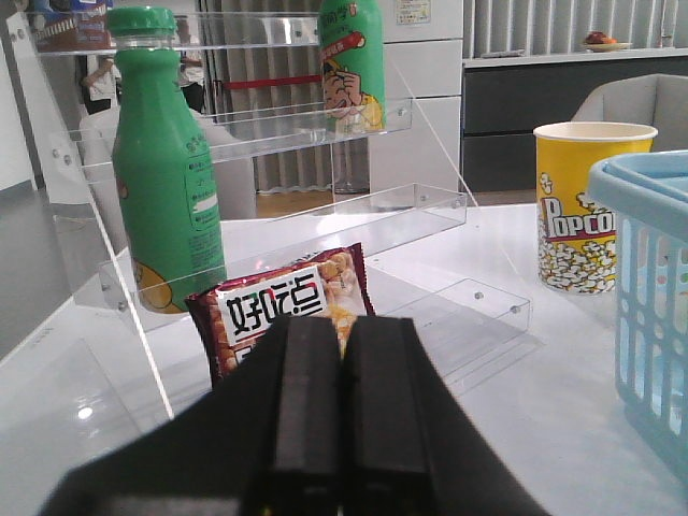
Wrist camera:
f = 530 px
Check: the basket located at <650, 281> nearer than 620 millimeters to camera? True or false?
True
how far the maroon cracker packet located at <282, 306> from the basket located at <650, 281>
Use a full sentence.
The vector from the maroon cracker packet located at <282, 306> to the basket located at <650, 281> has a length of 240 millimeters.
Range to the maroon cracker packet located at <282, 306>? Use a full sentence.
Seen from the camera, the maroon cracker packet located at <282, 306> lies at a depth of 368 millimeters.
Judge whether the point at <289, 342> lies more than 80 millimeters away from the camera. True or false?
True
Find the depth of the point at <260, 368>. Use a full sentence.
The distance from the camera to the point at <260, 368> is 91 millimeters.
